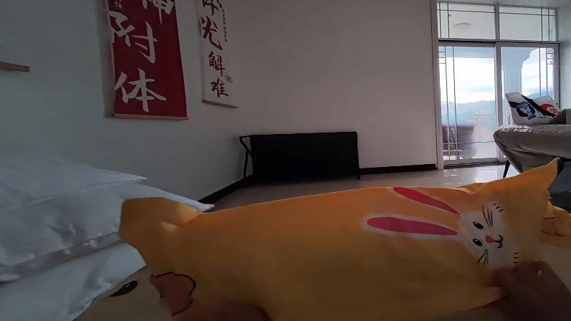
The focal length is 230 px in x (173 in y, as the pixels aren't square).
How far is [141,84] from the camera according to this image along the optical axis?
68.26 inches

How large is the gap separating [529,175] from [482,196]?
3.75 inches

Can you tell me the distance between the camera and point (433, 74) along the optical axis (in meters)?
2.12

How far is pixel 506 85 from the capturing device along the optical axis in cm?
322.7

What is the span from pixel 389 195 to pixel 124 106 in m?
1.72

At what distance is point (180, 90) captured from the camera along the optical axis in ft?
6.53

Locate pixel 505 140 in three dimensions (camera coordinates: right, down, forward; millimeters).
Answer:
(1513, -146, 1213)

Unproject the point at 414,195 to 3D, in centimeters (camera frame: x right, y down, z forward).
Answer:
(19.3, 8.0, 33.7)

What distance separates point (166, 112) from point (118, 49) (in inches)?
20.23

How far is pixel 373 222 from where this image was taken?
1.080 ft

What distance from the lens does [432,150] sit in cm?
239.3

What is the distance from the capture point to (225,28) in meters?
2.37

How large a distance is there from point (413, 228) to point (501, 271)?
0.483 feet

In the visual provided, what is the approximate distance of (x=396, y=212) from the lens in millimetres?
327

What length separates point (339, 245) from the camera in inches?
12.76

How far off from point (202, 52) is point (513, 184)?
244.4cm

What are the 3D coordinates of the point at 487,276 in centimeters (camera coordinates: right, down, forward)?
(26.6, 22.1, 27.3)
